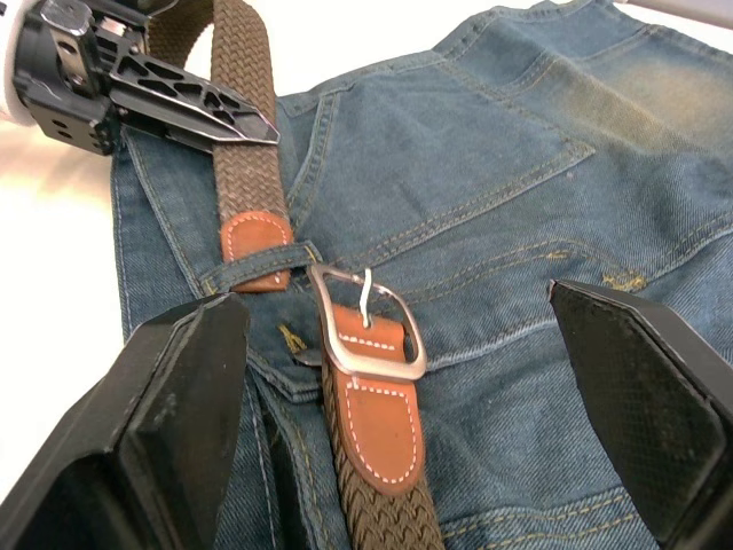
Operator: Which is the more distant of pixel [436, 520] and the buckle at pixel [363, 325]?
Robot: the buckle at pixel [363, 325]
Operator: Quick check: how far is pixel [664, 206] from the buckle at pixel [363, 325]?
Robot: 182 millimetres
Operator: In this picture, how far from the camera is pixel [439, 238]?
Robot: 212 millimetres
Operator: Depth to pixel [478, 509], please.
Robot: 129 millimetres
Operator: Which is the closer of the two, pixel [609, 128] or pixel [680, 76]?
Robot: pixel [609, 128]
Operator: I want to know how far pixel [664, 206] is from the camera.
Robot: 228 millimetres
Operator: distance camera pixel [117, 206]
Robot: 200 millimetres
